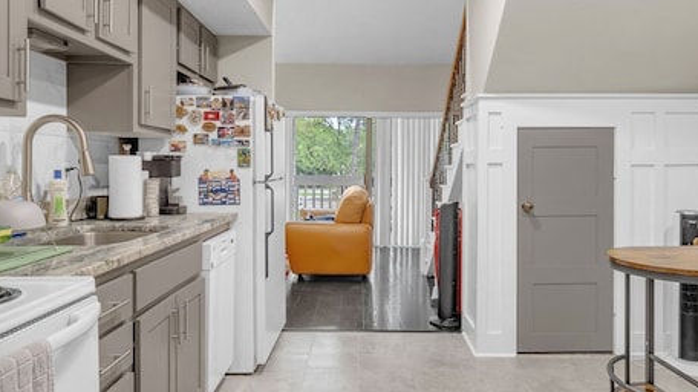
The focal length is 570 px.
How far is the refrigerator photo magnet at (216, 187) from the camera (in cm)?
339.5
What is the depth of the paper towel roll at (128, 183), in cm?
280.5
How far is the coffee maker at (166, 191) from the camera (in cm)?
326.4
